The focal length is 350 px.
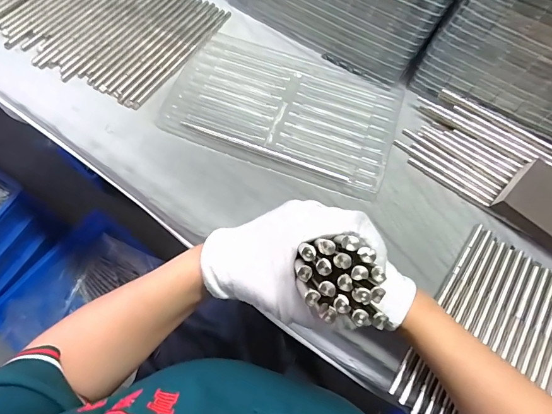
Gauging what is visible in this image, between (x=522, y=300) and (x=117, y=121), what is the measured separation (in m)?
0.500

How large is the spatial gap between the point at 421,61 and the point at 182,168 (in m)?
0.332

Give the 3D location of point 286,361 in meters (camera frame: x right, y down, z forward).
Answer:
(0.012, 0.185, 0.426)

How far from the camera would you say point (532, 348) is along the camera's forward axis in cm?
37.6

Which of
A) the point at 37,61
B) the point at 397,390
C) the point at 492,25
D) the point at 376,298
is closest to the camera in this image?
the point at 376,298

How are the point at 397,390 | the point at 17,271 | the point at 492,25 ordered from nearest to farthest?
1. the point at 397,390
2. the point at 492,25
3. the point at 17,271

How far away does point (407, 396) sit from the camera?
34.2 cm

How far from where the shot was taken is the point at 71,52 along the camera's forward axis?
0.456 metres

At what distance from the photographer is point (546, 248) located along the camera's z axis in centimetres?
42.3

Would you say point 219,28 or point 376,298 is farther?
point 219,28

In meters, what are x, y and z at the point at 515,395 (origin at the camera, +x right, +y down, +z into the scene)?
(0.176, 0.140, 0.280)

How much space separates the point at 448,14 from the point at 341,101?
0.143 metres

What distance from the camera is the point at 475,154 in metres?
0.465

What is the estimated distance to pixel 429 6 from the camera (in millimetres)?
406

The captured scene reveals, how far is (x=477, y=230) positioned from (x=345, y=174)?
0.525 ft

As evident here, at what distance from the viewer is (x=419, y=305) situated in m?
0.316

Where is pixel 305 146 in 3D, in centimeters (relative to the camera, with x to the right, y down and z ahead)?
(3.5, -7.6, 44.6)

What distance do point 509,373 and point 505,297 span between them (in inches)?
4.79

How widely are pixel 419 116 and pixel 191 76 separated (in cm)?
30.2

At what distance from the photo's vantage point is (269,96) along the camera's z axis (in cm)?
46.4

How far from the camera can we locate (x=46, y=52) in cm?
45.0

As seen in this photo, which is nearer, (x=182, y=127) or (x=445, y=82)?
(x=182, y=127)
